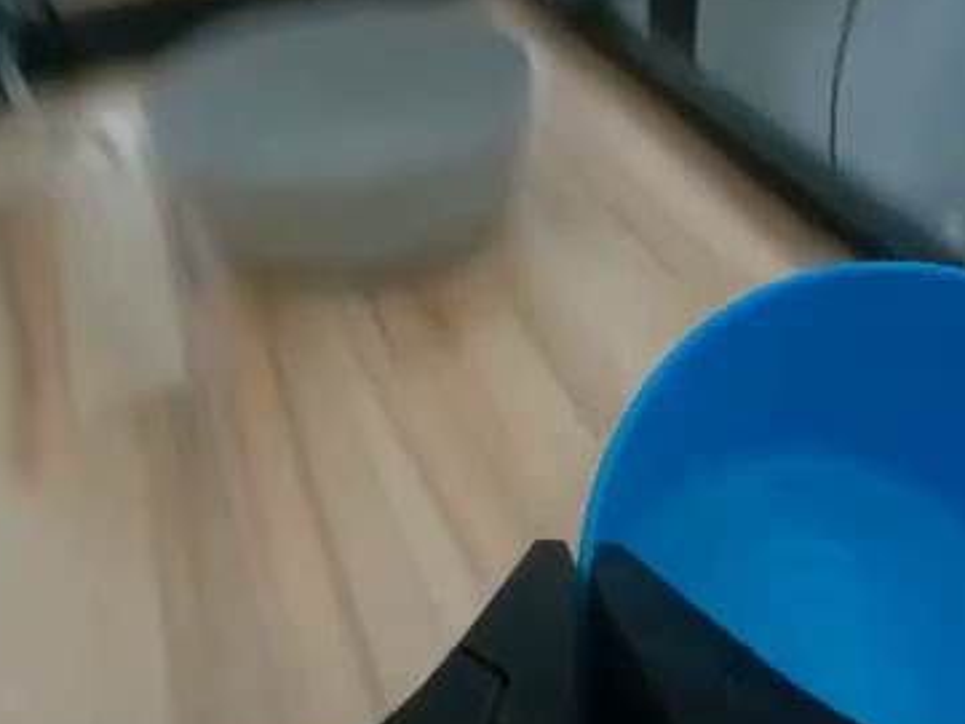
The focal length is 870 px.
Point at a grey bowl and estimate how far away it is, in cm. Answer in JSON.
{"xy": [340, 126], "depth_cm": 41.2}
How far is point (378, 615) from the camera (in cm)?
24.6
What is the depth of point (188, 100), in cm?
36.4
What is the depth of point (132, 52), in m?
0.519
